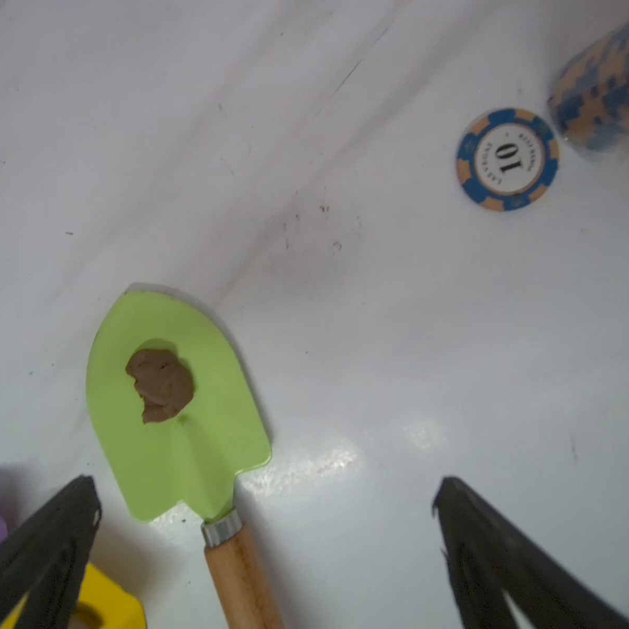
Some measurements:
What's the along-axis gap between the gripper tips and the hand trowel near 178,459 (inches)? Just the number.
2.2
Lateral offset direction of the hand trowel near 178,459 relative to the TCP: left or right?
left
